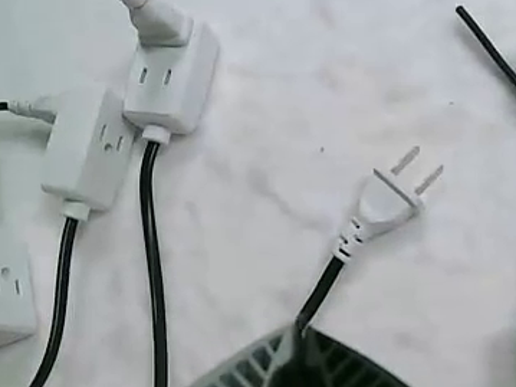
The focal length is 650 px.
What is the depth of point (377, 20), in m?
0.277
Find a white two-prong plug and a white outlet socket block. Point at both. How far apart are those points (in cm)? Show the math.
White two-prong plug: pixel (390, 203), depth ≈ 24.5 cm
White outlet socket block: pixel (170, 81), depth ≈ 27.0 cm
Gap across the image ≈ 10.3 cm
Depth gap = 27.0 − 24.5 = 2.5 cm
Straight-line distance = √(gap across the image² + depth gap²) = √(10.3² + 2.5²) = 10.6 cm
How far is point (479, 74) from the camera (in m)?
0.260
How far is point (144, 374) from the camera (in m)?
0.261
